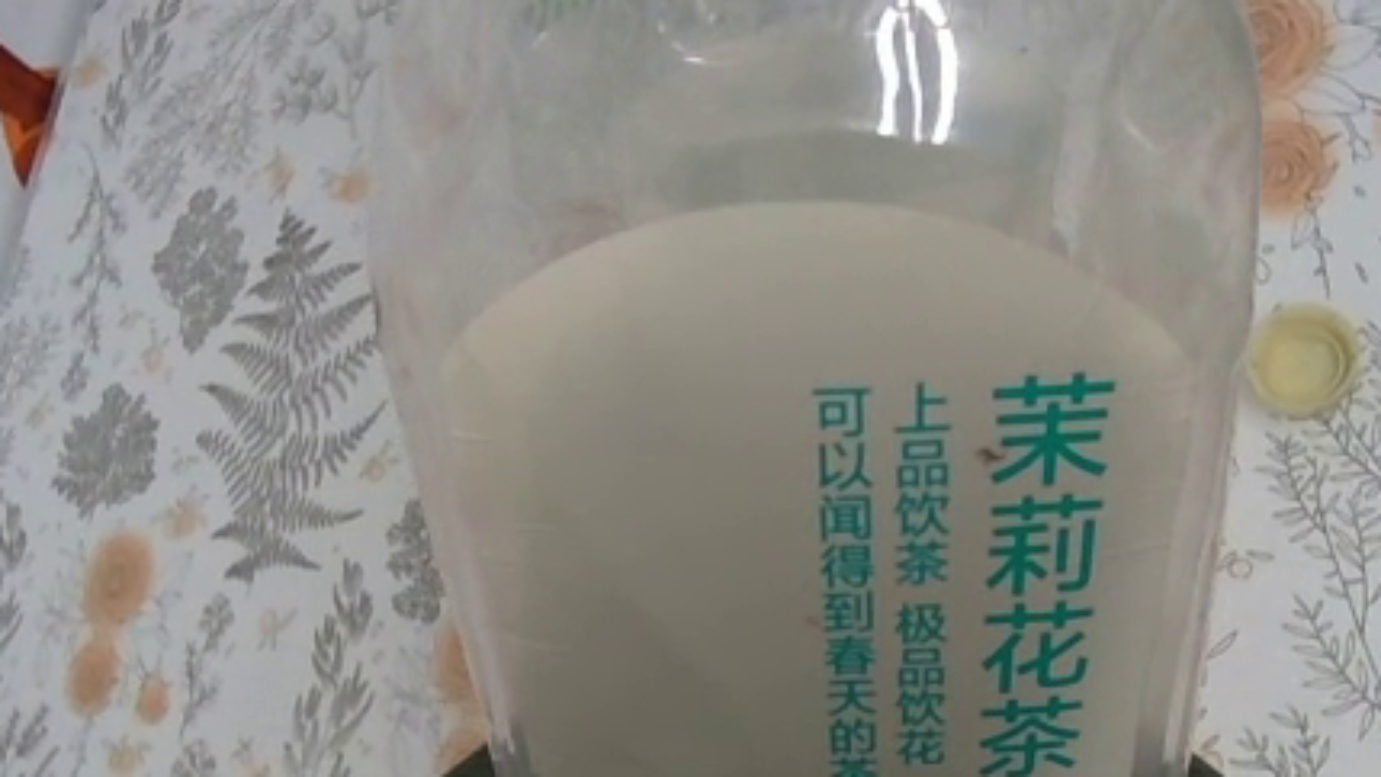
The range from the camera to the bottle at (939, 357) is 7.1 centimeters.
By my estimate, the pale yellow cap is 36.1 centimeters from the camera.
The span of the pale yellow cap from edge to edge is 3.0 centimeters.
